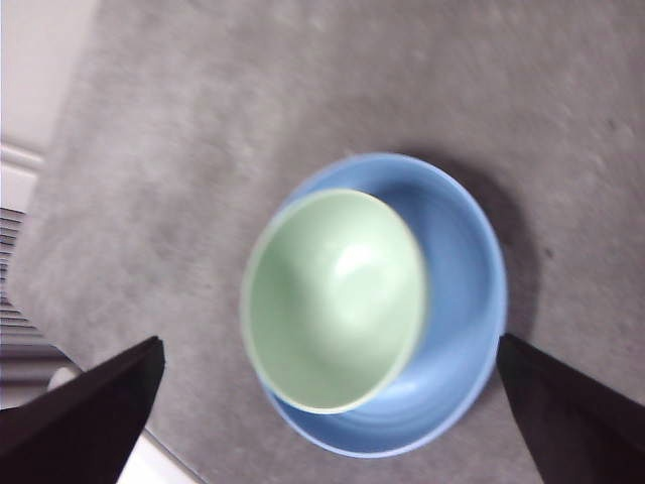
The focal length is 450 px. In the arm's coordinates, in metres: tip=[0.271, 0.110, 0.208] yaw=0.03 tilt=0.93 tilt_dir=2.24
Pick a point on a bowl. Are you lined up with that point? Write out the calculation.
Bowl: at (333, 304)
Spot straight below the gripper: (532, 376)
Offset right in the image ≈ -0.131 m
Offset up in the image ≈ 0.053 m
Image right, in the arm's axes = (cos(yaw), sin(yaw)) = (cos(0.03), sin(0.03)) = (1.000, 0.030)
Image up, in the arm's axes = (-sin(yaw), cos(yaw)) = (-0.030, 1.000)
Move = offset right · image right + offset up · image up = -0.131 · (1.000, 0.030) + 0.053 · (-0.030, 1.000) = (-0.133, 0.049) m
New position = tip + move = (0.271, 0.110) + (-0.133, 0.049) = (0.138, 0.159) m
Distance to move = √((-0.133)² + 0.049²) = 0.142 m
Lined up (within 0.02 m)? 0.142 ≥ 0.02, so no
